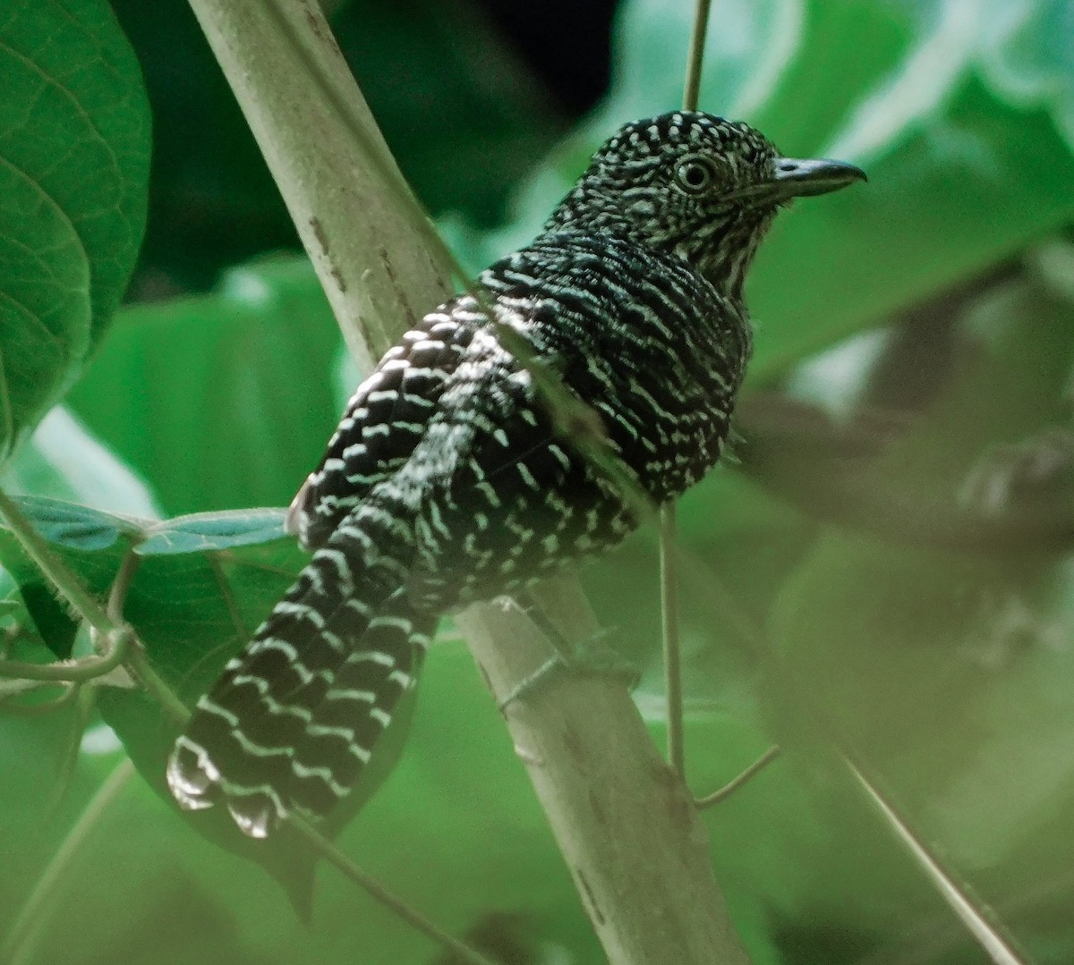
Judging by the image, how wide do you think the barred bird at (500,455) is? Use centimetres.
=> 4.9
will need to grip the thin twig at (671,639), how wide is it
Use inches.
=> 0.1
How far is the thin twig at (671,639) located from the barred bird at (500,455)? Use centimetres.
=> 4.4
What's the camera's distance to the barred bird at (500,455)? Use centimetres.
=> 33.8
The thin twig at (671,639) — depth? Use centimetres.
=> 32.1
